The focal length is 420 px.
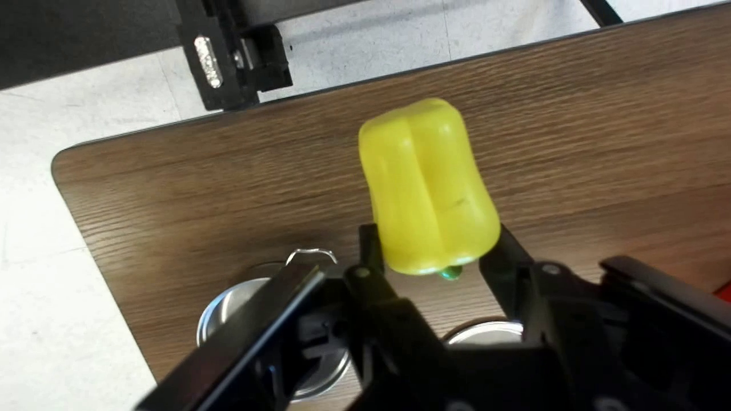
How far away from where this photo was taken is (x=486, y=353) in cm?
9.4

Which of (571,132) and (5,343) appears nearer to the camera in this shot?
(571,132)

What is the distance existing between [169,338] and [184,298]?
0.127 feet

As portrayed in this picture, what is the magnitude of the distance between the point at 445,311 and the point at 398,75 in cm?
16.9

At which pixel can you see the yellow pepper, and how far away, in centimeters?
(425, 177), 14.8 centimeters

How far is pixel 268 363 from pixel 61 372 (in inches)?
63.53

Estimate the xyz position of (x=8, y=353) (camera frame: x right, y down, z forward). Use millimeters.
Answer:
(-1095, 447, 1281)

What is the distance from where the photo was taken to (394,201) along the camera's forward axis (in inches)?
5.85

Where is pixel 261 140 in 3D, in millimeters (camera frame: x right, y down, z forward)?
(-64, -41, 255)

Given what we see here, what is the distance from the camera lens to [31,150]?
1.050m

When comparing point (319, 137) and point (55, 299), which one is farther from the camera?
point (55, 299)

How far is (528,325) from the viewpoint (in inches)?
4.96

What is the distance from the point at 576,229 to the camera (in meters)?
0.281

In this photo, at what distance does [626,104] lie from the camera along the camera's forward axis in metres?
0.249

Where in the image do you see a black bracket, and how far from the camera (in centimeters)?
[226, 85], 21.6 centimeters

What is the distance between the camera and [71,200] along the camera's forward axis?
10.58 inches

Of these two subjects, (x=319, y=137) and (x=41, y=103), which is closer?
(x=319, y=137)

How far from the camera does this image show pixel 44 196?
1.094 metres

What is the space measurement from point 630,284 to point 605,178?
0.174 m
